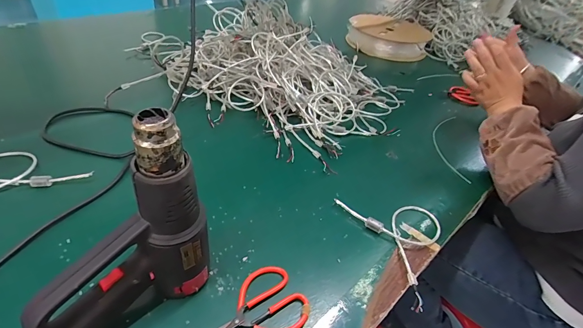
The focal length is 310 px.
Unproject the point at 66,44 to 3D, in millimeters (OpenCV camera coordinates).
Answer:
(-1326, -703, 1793)

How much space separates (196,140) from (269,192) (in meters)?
0.20

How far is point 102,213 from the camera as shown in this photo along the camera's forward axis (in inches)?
17.09

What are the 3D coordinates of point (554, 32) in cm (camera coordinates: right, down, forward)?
(121.4, -60.5, 149.2)

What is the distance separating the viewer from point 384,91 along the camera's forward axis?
828 millimetres

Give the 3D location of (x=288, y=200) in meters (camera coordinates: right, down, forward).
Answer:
(-0.006, 0.060, 0.507)

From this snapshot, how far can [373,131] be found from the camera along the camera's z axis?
2.209 ft

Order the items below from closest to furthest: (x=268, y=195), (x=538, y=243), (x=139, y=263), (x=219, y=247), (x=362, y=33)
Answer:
(x=139, y=263)
(x=219, y=247)
(x=268, y=195)
(x=538, y=243)
(x=362, y=33)

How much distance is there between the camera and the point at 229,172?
21.54 inches

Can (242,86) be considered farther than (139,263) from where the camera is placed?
Yes

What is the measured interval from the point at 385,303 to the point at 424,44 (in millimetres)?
943

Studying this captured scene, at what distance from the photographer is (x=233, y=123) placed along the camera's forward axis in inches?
25.40

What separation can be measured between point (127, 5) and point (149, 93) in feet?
4.48

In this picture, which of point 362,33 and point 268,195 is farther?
point 362,33

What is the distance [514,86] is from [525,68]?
0.25 m

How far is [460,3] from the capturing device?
116.1cm

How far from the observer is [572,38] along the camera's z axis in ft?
4.62

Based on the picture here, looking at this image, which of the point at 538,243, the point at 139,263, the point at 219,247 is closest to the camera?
the point at 139,263

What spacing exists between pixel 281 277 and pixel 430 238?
9.44 inches

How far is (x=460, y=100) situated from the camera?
86.0cm

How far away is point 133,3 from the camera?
1688 mm

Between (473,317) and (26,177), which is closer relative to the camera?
(26,177)

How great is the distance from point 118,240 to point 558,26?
2.02 metres
